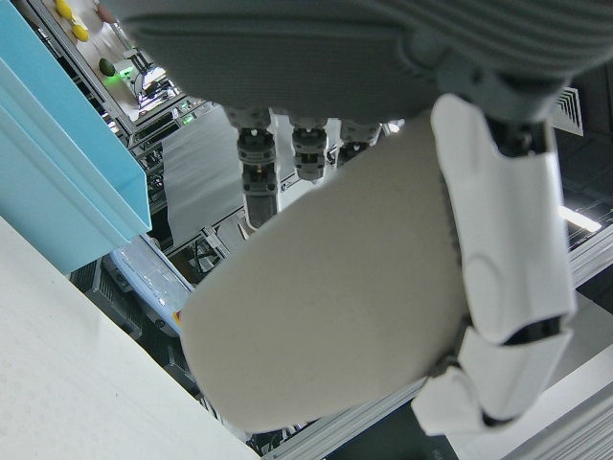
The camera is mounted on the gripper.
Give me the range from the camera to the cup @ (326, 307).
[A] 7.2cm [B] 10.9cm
[B]
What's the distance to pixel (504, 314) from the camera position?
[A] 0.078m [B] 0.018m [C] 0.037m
[A]
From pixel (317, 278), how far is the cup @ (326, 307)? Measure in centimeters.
0.7cm
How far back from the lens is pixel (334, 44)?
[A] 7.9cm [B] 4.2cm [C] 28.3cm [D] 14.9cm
[A]
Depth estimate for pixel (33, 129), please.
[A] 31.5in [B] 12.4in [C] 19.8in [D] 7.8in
[C]
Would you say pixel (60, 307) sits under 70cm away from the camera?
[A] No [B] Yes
[B]
